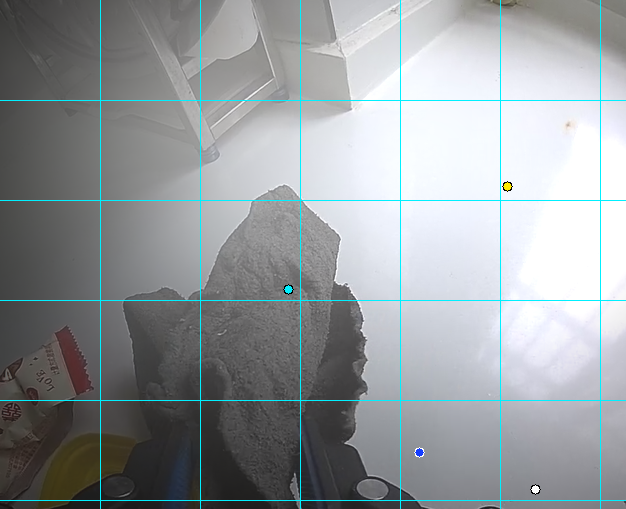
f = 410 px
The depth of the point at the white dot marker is 114 millimetres.
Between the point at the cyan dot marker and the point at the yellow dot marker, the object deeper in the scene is the point at the yellow dot marker.
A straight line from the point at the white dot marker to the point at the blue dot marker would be 49 millimetres long.
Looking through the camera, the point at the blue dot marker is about 129 millimetres away.
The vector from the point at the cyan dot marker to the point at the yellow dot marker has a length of 146 millimetres.
